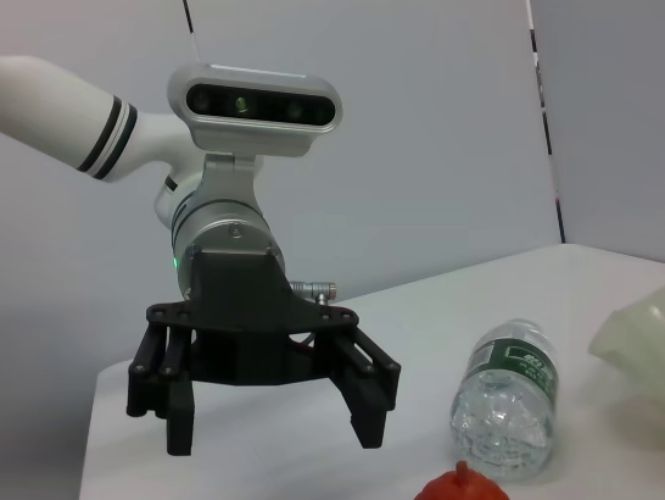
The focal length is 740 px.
Operator: Tell me if point column 311, row 195 is farther away than point column 475, row 394.
Robot: Yes
Operator: Is point column 145, row 209 less than 50 centimeters away from where the picture was taken?
Robot: No
Operator: what is distance of point column 468, row 123 to the camera
Measure in centimeters.
Robot: Its depth is about 91.7 centimeters.
Operator: Camera distance of point column 353, row 18 in centimeters?
Robot: I'd say 86.6 centimeters.
Operator: how far apart point column 68, row 423 and point column 401, row 99
Measure in centimeters.
Robot: About 54.8 centimeters, straight-line.
Operator: Let me know whether point column 68, row 423 is farther from the camera than 100 centimeters.
Robot: No
